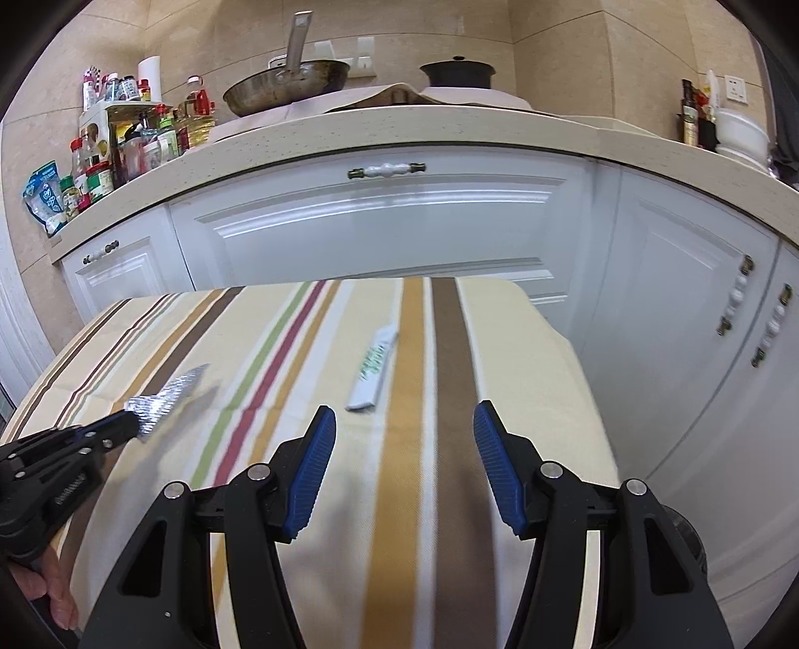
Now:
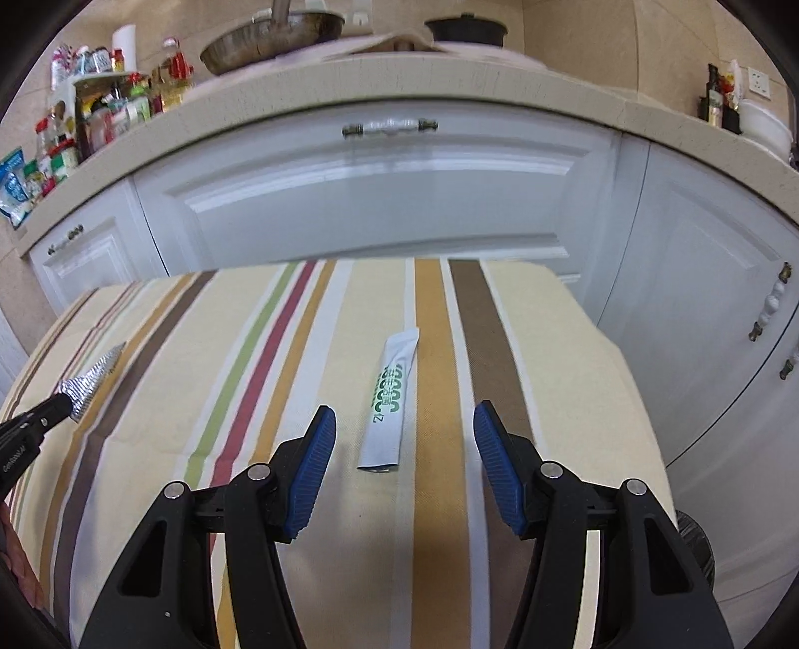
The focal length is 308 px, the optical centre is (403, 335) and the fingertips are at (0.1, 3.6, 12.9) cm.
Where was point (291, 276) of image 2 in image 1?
[304, 293]
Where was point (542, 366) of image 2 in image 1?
[501, 370]
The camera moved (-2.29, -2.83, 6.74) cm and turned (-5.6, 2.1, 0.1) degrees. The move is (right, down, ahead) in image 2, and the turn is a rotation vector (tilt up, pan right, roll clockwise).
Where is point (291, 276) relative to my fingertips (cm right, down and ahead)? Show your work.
In image 1: (304, 293)
Lens distortion: too large to triangulate
Depth by eye: about 27.9 cm
Right of the camera: about -10.8 cm
Down from the camera: about -5.7 cm
Offset = (right, down, depth) - fingertips = (-10.8, -5.7, 27.9) - (0.1, 3.6, 12.9) = (-10.9, -9.3, 15.0) cm
Between the fingers? no
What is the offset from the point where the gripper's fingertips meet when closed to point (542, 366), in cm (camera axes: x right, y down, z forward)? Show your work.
In image 1: (501, 370)
Lens distortion: too large to triangulate
Depth by eye: about 18.3 cm
Right of the camera: about 8.9 cm
Down from the camera: about 2.0 cm
Offset = (right, down, depth) - fingertips = (8.9, 2.0, 18.3) - (0.1, 3.6, 12.9) = (8.8, -1.6, 5.4) cm
Between the fingers? no
